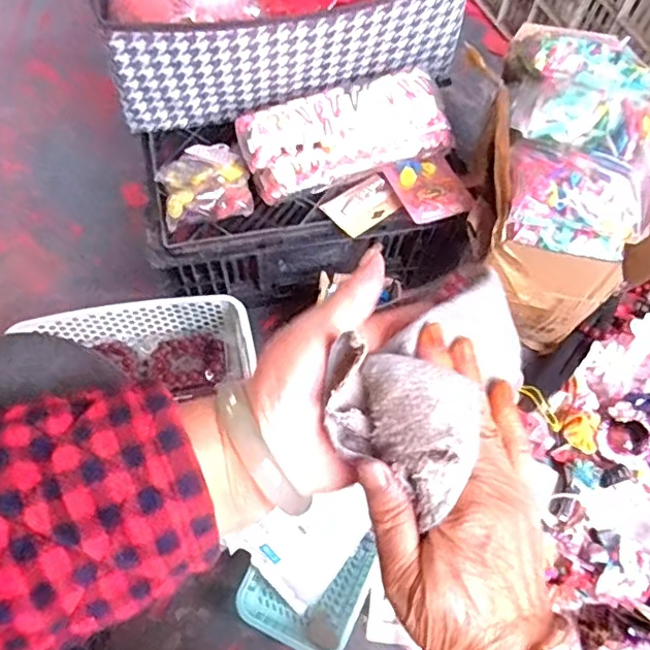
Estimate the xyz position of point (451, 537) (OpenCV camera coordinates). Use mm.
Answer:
(54, 91, 264)

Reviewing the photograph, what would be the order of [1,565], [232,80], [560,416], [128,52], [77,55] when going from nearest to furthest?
[1,565]
[128,52]
[232,80]
[560,416]
[77,55]

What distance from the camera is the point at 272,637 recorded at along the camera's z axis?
0.687 meters

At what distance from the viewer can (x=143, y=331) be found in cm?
80.6

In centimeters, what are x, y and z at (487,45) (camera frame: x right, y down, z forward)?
(30.0, -51.5, 113.2)

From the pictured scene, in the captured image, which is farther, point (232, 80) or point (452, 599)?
point (232, 80)

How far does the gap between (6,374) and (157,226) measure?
0.405 m

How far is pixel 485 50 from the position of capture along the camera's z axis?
1133 millimetres

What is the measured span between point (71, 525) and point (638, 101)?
0.644m

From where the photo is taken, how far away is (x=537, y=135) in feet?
2.041

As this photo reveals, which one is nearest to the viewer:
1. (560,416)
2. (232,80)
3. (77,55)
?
(232,80)

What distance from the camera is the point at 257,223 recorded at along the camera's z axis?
717mm

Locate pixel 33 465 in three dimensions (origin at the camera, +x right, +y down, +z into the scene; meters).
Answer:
(-0.122, 0.059, 0.258)

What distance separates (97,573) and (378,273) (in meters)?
0.183

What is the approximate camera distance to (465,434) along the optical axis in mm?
273

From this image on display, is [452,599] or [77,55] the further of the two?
[77,55]

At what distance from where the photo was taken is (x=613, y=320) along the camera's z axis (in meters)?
0.860

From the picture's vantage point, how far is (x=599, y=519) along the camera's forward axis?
75.3cm

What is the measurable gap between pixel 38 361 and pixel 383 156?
18.17 inches

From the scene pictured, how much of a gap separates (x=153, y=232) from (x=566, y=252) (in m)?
0.455

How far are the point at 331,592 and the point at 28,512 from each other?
0.554 meters

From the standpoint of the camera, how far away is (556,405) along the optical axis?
80.8 centimetres
